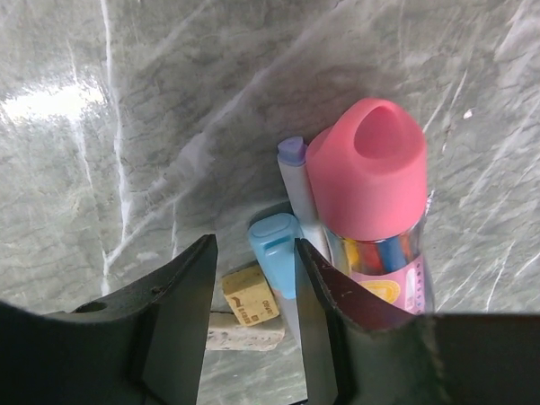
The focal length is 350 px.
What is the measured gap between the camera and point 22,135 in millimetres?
113

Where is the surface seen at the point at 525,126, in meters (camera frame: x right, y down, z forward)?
(0.125, -0.037, 0.170)

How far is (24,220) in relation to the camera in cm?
13.2

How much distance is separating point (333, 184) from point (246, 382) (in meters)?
0.199

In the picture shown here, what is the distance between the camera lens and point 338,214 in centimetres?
12.8

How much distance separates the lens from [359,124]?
11.6 cm

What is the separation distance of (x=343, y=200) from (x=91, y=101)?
0.295 feet

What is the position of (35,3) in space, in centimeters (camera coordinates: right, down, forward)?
(-6.3, -5.4, 9.4)

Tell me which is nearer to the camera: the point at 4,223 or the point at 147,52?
the point at 147,52

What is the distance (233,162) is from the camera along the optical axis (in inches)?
5.54

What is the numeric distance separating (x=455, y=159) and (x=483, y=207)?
1.99 inches

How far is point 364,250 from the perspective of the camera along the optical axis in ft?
0.445

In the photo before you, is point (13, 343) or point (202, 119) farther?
point (202, 119)

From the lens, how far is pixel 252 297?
177 mm

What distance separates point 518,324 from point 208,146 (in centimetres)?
11.5

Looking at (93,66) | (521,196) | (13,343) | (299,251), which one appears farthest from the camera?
(521,196)

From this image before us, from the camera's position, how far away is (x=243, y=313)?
7.19 inches

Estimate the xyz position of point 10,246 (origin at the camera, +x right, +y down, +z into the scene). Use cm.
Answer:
(-10.3, 1.7, 13.7)

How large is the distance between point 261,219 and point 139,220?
53 millimetres

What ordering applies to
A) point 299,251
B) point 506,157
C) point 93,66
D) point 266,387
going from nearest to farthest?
point 93,66
point 299,251
point 506,157
point 266,387

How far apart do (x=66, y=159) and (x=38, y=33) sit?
0.134 ft

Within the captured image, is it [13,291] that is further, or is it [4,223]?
[13,291]

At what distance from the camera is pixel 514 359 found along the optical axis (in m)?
0.031
